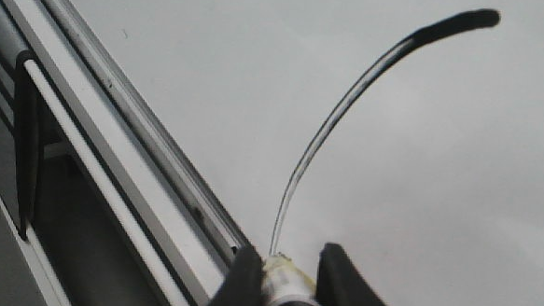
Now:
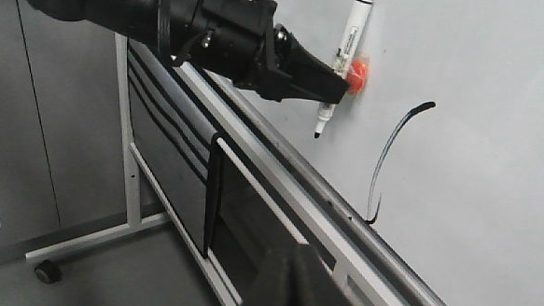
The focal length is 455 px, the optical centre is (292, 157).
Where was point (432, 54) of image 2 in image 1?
out of view
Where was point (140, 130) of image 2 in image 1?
out of view
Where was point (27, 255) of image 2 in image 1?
out of view
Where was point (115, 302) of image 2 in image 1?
out of view
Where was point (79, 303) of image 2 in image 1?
out of view
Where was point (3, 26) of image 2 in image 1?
out of view
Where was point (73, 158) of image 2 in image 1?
out of view
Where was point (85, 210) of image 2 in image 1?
out of view
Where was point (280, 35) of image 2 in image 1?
out of view
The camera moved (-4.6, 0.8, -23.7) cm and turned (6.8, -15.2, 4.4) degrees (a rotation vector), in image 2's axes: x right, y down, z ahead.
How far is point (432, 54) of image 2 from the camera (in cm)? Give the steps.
Match in image 1: out of view, so can't triangulate
Depth ≈ 33.2 cm
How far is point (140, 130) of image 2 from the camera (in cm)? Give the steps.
Match in image 1: out of view, so can't triangulate
Depth ≈ 101.6 cm
